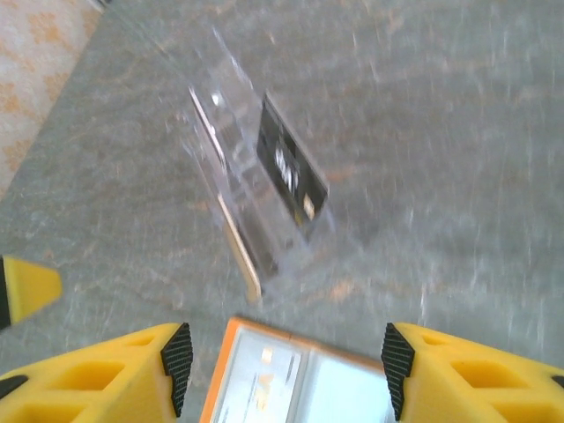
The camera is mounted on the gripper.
From the jaws, how far left or right is the black card at 291,172? Right 0.003 metres
Looking at this photo, what's the depth of the black card at 291,172? Approx. 0.216 metres
